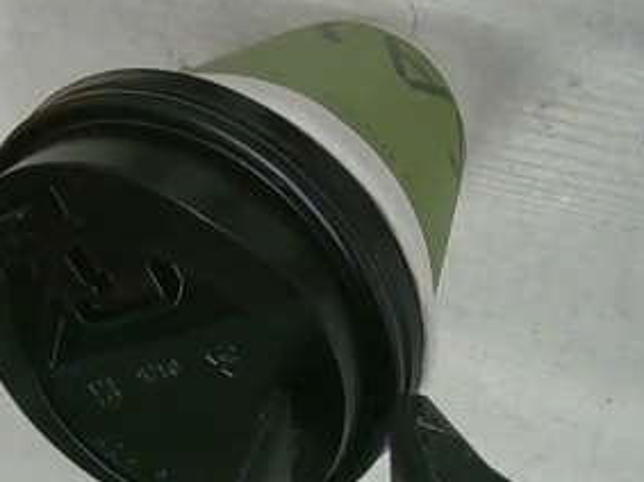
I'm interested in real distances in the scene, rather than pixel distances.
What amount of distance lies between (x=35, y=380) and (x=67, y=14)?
14.4 cm

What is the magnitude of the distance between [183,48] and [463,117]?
0.085 metres

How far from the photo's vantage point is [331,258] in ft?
0.459

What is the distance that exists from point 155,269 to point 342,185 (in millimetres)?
33

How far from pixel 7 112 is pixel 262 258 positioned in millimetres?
194

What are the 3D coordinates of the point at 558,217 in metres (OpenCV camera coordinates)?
(0.067, -0.007, 0.253)

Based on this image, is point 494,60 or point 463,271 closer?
point 494,60

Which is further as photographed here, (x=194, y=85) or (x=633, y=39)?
(x=633, y=39)

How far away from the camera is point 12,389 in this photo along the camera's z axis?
0.567 ft

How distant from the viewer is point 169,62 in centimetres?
27.2

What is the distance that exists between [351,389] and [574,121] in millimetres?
128

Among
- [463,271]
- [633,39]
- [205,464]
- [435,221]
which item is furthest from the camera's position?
[463,271]

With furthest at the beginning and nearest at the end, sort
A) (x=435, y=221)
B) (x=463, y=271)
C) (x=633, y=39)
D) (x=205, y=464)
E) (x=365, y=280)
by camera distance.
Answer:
(x=463, y=271), (x=633, y=39), (x=435, y=221), (x=365, y=280), (x=205, y=464)

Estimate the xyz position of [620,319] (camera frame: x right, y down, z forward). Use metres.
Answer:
(0.088, 0.023, 0.260)

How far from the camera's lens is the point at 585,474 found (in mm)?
286

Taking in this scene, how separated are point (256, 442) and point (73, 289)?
2.15 inches

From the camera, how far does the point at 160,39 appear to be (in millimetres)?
270

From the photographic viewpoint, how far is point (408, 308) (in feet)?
0.490

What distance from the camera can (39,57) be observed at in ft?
0.937

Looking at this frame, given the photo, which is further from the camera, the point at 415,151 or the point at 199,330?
the point at 415,151

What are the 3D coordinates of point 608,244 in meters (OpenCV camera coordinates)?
(0.081, 0.001, 0.252)

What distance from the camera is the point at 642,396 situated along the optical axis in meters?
0.268

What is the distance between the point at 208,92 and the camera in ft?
0.478
